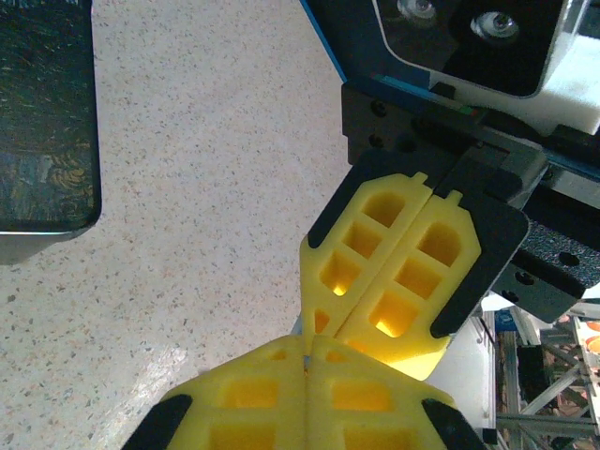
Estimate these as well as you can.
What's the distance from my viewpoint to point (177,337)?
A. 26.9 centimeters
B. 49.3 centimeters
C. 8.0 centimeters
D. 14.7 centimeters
A.
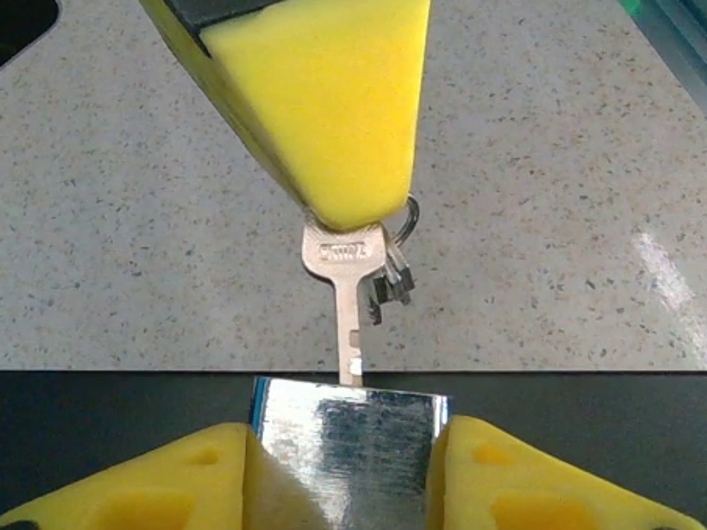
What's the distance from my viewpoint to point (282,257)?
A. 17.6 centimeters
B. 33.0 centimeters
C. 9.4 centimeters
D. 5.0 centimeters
B.
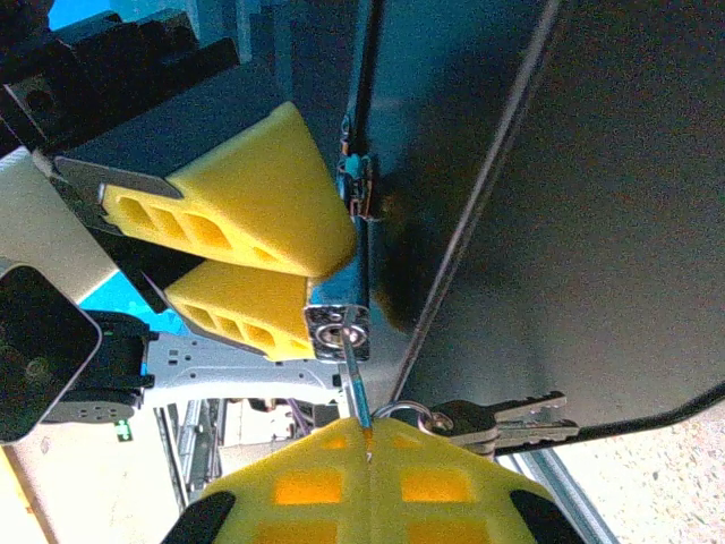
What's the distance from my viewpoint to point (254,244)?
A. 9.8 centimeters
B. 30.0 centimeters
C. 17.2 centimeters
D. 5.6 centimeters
A.
